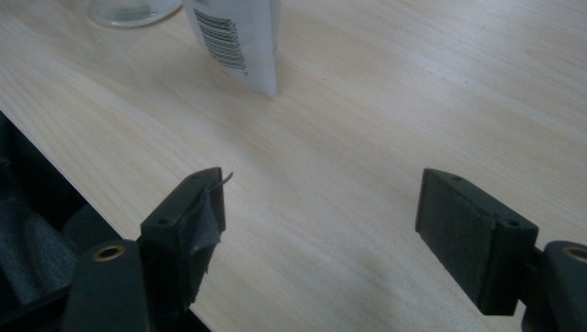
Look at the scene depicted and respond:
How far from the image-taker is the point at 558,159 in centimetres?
15.9

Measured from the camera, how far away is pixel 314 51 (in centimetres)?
20.0

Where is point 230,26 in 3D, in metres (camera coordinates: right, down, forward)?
(-0.030, -0.066, 0.143)

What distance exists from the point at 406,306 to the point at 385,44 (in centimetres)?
16.5

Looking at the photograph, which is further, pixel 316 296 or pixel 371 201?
pixel 371 201

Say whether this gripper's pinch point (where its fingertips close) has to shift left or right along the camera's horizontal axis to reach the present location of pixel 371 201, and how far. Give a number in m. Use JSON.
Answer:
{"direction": "right", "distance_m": 0.028}

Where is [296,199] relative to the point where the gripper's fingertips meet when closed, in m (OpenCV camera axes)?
(-0.007, 0.009, 0.027)

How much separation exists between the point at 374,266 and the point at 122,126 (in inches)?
5.83

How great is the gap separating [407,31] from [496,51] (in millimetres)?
61

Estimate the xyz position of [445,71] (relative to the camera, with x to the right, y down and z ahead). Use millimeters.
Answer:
(98, -61, 192)

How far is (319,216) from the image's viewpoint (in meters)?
0.135

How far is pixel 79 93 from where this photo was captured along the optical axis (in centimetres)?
17.9

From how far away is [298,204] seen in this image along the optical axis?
0.139 m

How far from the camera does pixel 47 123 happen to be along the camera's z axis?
0.544 feet

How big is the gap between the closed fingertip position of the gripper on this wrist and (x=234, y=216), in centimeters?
4.5

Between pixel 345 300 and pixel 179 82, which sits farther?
pixel 179 82

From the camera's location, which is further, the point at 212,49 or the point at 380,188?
the point at 212,49

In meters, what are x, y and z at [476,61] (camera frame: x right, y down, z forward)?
(0.123, -0.070, 0.199)

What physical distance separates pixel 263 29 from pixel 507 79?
159 mm

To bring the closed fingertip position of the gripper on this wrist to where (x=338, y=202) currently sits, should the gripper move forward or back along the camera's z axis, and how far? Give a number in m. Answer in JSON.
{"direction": "forward", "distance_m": 0.026}

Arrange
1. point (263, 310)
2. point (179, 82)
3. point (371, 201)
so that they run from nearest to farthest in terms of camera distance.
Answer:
1. point (263, 310)
2. point (371, 201)
3. point (179, 82)

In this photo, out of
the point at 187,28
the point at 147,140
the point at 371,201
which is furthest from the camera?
the point at 187,28

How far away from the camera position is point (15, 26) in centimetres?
21.6

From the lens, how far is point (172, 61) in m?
0.195

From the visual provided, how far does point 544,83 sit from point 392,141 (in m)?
0.119

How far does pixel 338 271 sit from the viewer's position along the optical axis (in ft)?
0.398

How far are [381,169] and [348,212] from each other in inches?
1.18
